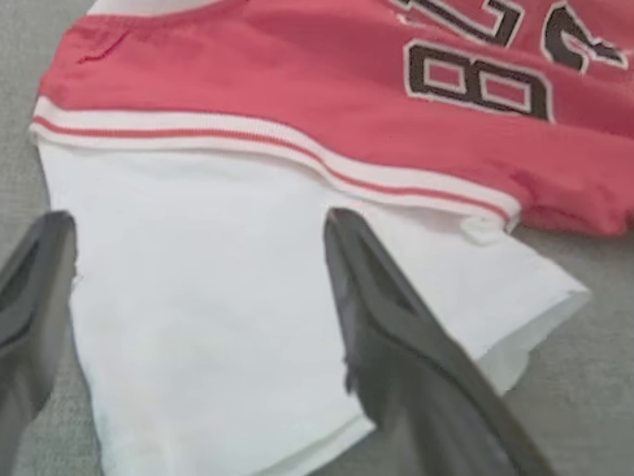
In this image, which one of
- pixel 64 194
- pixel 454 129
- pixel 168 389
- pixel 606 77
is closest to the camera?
pixel 168 389

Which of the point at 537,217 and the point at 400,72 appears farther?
the point at 400,72

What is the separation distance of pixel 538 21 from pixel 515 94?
2.25 inches

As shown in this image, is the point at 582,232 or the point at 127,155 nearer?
the point at 127,155

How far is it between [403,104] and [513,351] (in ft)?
0.412

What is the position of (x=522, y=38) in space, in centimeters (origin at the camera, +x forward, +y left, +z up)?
(30.4, -9.3, 9.2)

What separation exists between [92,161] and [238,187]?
0.047m

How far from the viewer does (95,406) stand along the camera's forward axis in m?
0.141

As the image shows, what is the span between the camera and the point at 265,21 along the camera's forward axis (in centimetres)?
25.6

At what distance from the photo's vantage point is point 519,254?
183 mm

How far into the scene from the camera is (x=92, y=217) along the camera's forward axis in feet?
0.580

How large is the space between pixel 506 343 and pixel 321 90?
0.130 meters

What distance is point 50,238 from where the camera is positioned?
92 millimetres

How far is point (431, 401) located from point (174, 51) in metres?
0.199

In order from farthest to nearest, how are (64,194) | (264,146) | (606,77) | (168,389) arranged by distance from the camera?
(606,77) → (264,146) → (64,194) → (168,389)

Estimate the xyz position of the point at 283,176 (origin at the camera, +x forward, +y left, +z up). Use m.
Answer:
(0.203, 0.010, 0.020)

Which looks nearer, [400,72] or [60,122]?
[60,122]

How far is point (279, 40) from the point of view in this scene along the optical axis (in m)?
0.258

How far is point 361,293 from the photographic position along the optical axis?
3.42 inches

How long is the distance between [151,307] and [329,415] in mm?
51

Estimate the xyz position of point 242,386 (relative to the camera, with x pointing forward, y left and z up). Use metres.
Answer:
(0.154, 0.018, -0.035)

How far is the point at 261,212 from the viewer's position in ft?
0.630

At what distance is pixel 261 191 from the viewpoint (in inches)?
7.78
